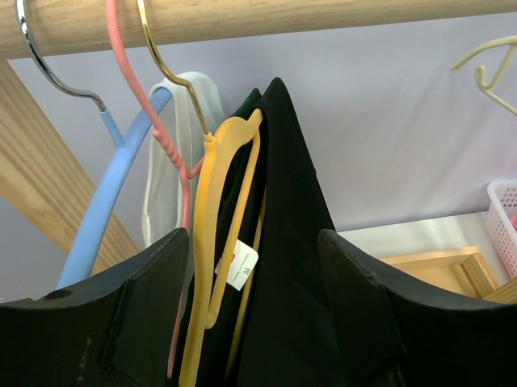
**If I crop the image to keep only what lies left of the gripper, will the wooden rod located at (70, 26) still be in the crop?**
Yes

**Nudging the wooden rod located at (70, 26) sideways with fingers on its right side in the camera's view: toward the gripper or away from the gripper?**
Away from the gripper

